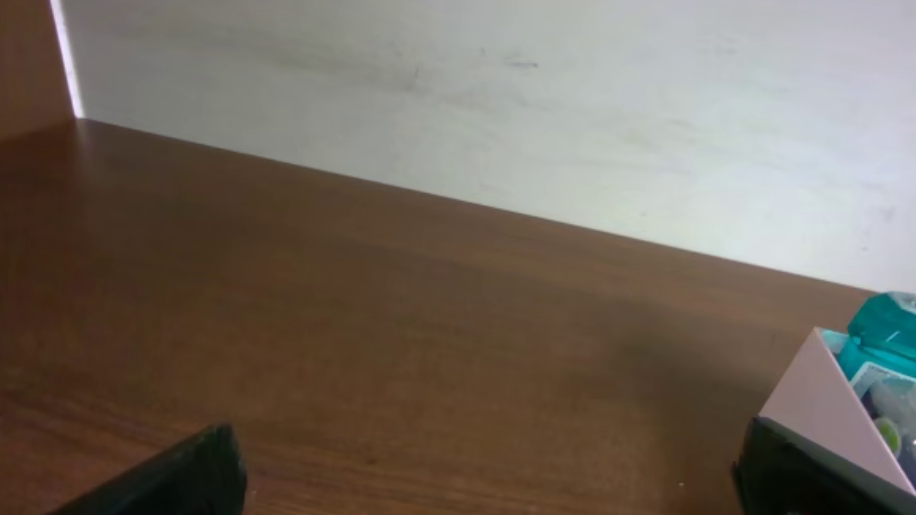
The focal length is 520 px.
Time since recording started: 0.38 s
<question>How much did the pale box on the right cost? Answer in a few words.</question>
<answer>Can't tell from the photo.</answer>
<question>Give the horizontal offset in the image from the fingertips to the spot at (915, 323).</question>
<answer>About 9.2 inches right, I think.</answer>
<question>Is the spot at (915, 323) beyond where the jaws end up after a 3 inches advance along their pointing direction? (yes/no)</question>
<answer>yes</answer>
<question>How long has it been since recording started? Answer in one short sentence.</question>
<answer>It has been 0.38 s since recording started.</answer>
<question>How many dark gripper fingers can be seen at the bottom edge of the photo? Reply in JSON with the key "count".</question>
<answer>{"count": 2}</answer>
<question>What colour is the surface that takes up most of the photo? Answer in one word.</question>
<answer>Brown</answer>
